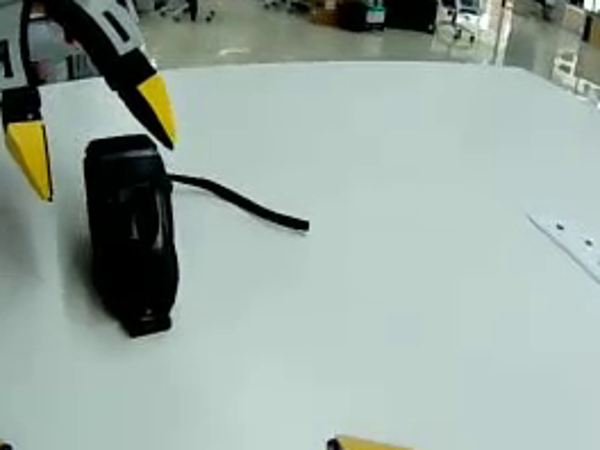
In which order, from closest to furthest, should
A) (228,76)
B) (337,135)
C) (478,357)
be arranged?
(478,357)
(337,135)
(228,76)

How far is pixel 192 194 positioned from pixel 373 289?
0.549ft

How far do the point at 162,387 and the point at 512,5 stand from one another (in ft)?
21.560

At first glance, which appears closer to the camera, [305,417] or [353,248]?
[305,417]

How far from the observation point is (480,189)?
464mm

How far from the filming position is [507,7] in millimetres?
5378

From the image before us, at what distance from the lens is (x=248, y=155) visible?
0.454m

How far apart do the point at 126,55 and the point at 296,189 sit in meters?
0.184

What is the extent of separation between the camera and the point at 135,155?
264mm

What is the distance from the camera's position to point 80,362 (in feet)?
0.756

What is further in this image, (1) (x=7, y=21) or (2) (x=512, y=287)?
(2) (x=512, y=287)

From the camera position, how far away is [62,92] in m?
0.557

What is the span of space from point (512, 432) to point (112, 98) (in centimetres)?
54.0

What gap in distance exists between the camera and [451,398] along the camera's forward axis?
9.91 inches

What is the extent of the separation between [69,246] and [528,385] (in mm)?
321

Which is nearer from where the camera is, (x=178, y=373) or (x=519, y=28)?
(x=178, y=373)

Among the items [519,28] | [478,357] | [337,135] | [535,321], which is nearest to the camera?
[478,357]

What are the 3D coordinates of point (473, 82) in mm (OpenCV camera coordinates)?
(332, -252, 822)

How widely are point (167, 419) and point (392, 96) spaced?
56.7 centimetres

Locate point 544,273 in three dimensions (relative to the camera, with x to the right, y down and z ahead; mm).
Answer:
(207, 39, 363)

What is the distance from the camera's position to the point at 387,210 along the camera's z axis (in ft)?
1.329

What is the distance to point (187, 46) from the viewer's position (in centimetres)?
350.8

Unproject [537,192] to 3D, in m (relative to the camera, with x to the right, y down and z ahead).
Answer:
(0.266, -0.034, 0.484)
